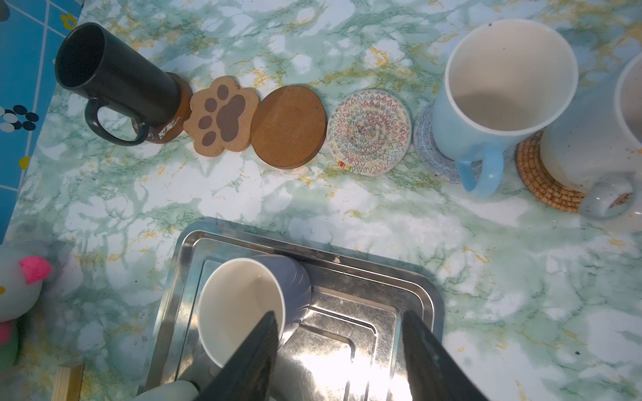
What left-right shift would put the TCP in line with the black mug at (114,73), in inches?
left: 10 in
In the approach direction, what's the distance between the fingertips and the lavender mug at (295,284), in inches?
4 in
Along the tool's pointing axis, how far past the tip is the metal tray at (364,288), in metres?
0.12 m
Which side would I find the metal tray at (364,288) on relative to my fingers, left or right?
right
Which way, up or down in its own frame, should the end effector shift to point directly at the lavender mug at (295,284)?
down
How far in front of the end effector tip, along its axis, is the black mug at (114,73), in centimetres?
24 cm
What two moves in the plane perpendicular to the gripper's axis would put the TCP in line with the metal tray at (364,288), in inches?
right: 1 in and down: 5 in
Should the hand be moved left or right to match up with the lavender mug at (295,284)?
left
